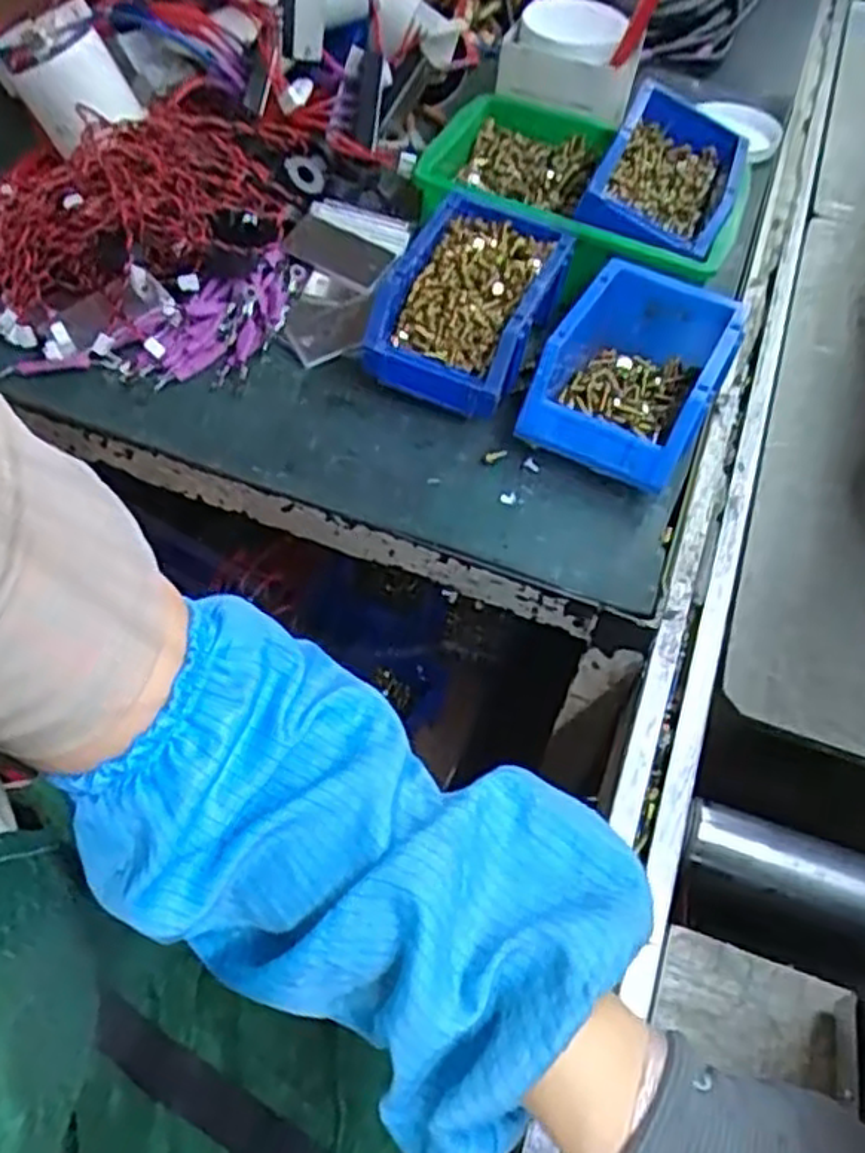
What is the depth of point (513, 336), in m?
0.615
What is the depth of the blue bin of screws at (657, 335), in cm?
62.5
